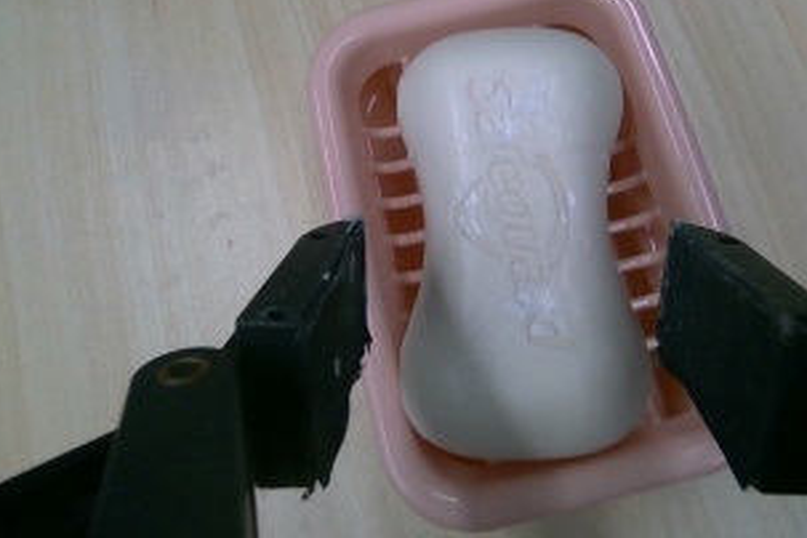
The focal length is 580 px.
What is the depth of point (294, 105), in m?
0.18
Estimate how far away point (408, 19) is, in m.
0.14
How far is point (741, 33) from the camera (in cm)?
17.4
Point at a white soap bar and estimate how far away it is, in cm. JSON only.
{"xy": [523, 358], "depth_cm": 10.9}
